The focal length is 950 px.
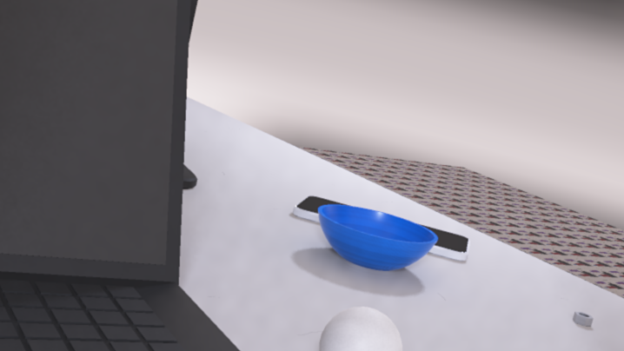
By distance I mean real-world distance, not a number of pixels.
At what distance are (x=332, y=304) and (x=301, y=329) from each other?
6.5 centimetres

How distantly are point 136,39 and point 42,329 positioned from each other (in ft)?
0.653

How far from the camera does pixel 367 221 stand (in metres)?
0.790

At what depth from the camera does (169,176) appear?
0.564 meters

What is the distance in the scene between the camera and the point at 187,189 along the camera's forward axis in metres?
0.854

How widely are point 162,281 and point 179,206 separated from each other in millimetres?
46

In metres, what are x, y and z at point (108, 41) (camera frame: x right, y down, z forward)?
(-0.119, -0.078, 0.558)

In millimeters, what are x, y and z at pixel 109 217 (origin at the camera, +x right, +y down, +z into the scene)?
(-115, 24, 541)

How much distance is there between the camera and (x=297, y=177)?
103.8cm

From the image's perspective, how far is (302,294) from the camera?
2.057 feet

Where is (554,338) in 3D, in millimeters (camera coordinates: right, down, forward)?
(170, 114, 662)

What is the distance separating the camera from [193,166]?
0.966 m

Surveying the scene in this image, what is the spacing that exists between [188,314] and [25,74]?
0.530 ft

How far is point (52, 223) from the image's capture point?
1.719 feet

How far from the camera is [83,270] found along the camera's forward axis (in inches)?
20.82

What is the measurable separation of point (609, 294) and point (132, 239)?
47.0cm

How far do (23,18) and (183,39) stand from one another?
0.096 m

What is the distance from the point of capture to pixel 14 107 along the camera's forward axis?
0.524 meters
